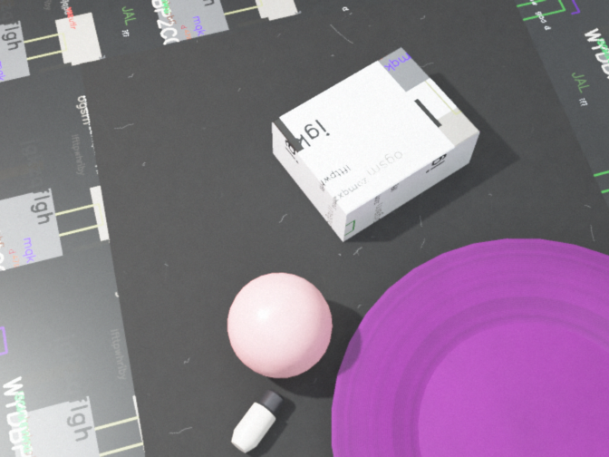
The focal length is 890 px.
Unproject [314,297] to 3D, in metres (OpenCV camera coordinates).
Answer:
(0.006, 0.043, 0.553)

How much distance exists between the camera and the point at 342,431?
0.56 m

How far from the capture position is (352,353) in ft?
1.89

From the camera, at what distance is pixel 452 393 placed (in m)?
0.58

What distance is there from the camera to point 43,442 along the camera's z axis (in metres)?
0.57

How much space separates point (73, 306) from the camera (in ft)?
2.00

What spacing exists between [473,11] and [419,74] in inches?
4.66

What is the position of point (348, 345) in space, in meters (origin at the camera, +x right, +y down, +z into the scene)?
(0.029, 0.076, 0.579)

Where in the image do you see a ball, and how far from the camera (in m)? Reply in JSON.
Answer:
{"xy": [279, 325], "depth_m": 0.536}

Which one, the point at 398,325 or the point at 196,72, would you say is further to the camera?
the point at 196,72

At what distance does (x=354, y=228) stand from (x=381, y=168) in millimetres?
47

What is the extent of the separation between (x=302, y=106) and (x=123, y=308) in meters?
0.19

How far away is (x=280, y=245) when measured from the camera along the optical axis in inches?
24.84

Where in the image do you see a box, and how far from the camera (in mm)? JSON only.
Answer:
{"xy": [372, 142], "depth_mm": 618}

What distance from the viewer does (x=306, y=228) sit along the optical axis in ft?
2.09

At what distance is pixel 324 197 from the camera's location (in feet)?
2.01

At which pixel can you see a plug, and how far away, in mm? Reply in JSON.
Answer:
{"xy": [257, 421], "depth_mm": 558}

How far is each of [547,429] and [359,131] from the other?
0.23 m
